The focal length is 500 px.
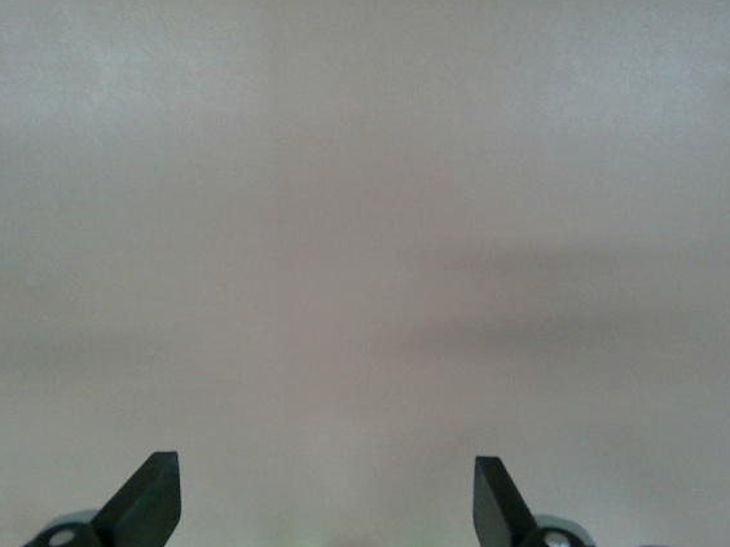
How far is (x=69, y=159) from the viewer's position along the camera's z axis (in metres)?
0.52

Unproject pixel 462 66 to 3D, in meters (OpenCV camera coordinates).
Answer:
(0.101, -0.213, 0.518)

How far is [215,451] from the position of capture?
62.3cm

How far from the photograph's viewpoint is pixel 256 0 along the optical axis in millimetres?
491

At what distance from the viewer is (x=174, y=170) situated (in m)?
0.53

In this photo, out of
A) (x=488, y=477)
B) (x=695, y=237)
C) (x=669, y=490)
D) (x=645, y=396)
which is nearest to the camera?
(x=488, y=477)

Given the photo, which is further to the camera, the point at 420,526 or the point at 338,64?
the point at 420,526

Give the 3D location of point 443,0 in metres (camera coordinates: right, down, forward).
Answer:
(0.078, -0.272, 0.500)

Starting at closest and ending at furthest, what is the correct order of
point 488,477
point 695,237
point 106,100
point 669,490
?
point 488,477, point 106,100, point 695,237, point 669,490

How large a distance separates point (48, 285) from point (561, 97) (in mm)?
597

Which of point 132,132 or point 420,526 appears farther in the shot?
point 420,526

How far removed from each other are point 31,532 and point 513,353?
66.0cm

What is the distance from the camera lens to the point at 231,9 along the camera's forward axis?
492 mm

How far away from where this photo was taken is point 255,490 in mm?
642

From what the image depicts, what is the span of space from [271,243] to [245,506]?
13.94 inches

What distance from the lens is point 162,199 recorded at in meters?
0.54

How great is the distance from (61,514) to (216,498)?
0.659 feet

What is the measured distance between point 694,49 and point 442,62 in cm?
26.8

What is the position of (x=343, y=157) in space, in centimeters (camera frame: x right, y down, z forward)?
(-2.3, -12.4, 53.6)

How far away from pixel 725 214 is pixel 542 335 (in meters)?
0.25

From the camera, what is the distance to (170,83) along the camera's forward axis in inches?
19.96

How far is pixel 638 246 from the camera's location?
0.58 m
